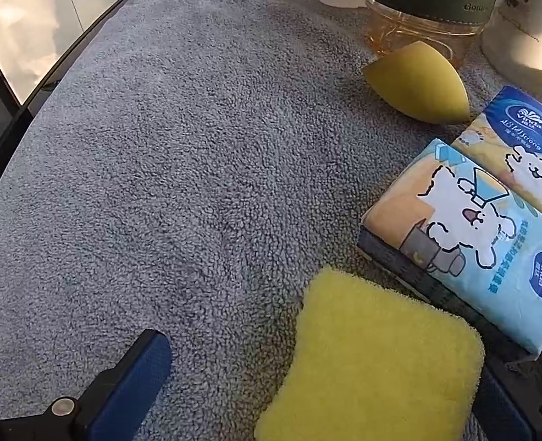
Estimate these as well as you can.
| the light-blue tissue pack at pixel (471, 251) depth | 0.09 metres. |
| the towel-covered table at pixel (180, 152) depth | 0.16 metres. |
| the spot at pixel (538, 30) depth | 0.14 metres. |
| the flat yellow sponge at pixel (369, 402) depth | 0.07 metres. |
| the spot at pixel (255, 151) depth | 0.16 metres. |
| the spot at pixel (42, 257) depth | 0.14 metres. |
